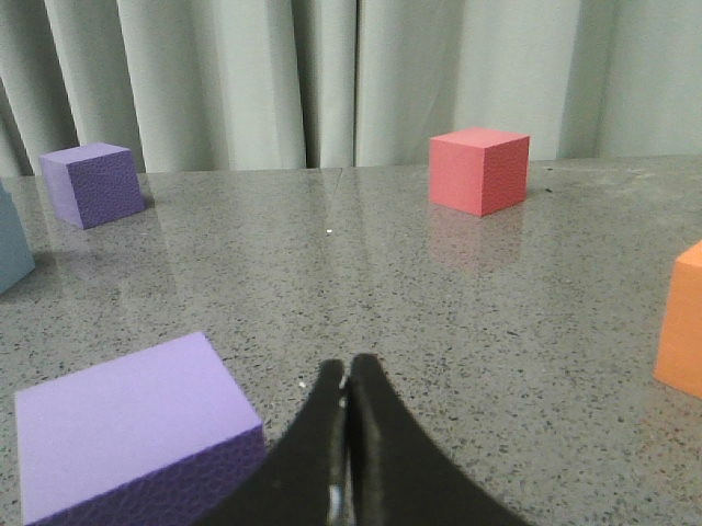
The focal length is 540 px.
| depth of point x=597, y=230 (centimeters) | 42 |
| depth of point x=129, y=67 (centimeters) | 61 |
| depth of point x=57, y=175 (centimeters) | 48 |
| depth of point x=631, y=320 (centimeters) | 30 |
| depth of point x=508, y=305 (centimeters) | 32 |
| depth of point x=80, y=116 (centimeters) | 64 |
